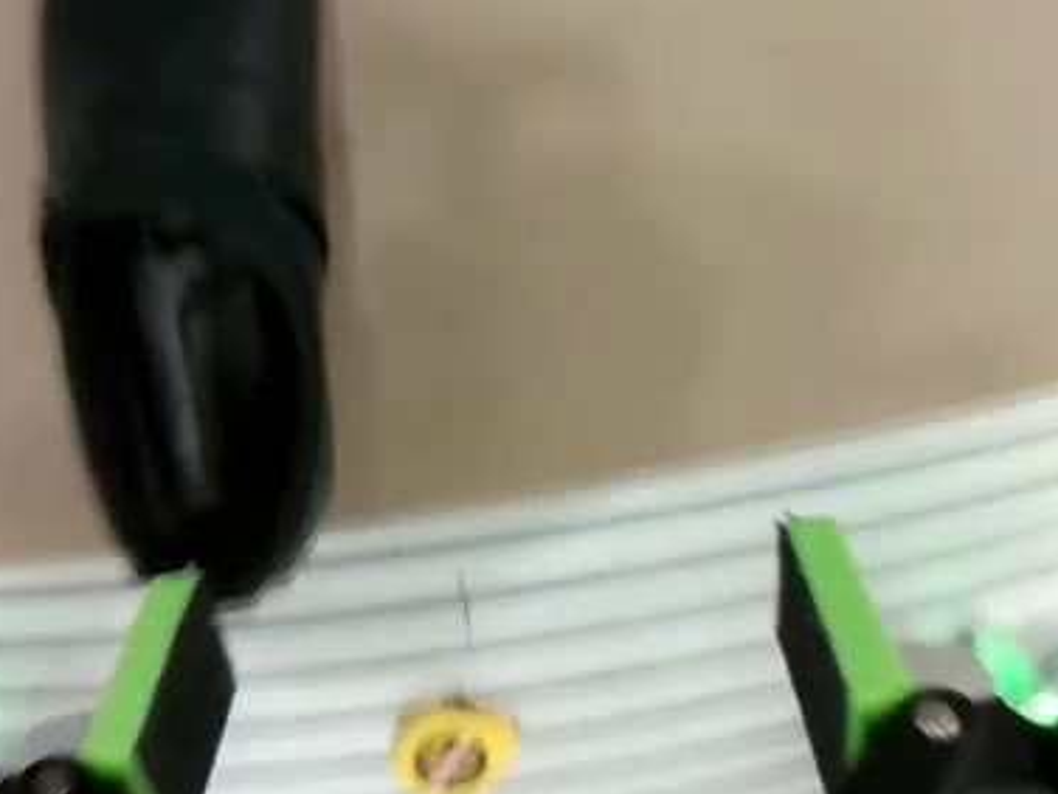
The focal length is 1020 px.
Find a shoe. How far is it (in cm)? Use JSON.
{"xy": [184, 215], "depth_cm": 23.5}
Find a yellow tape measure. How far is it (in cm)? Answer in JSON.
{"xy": [454, 744], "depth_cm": 49.8}
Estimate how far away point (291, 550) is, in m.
0.262
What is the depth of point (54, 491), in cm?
33.7
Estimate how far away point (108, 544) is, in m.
0.342
